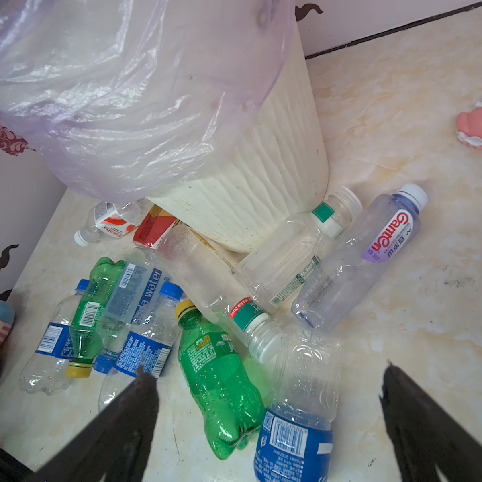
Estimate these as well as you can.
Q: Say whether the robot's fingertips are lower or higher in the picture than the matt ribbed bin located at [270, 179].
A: lower
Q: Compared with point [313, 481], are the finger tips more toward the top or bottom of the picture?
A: top
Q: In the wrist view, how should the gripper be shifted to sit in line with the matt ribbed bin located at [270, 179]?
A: 2 millimeters left / 10 millimeters up
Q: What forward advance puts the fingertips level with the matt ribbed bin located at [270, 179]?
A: about 204 millimeters
